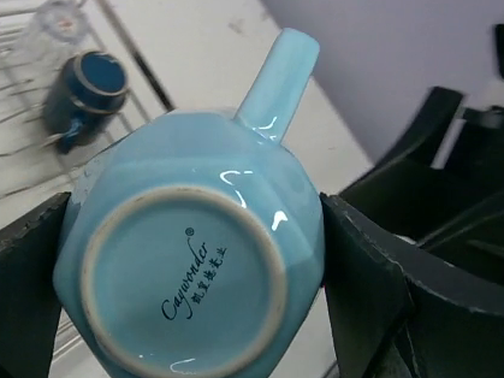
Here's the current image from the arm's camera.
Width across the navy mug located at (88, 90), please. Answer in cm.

5.9 cm

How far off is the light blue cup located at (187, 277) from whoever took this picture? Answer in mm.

109 mm

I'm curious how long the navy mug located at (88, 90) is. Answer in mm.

92 mm

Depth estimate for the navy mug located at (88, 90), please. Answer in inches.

15.7 in

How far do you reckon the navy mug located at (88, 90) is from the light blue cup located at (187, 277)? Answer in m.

0.318 m

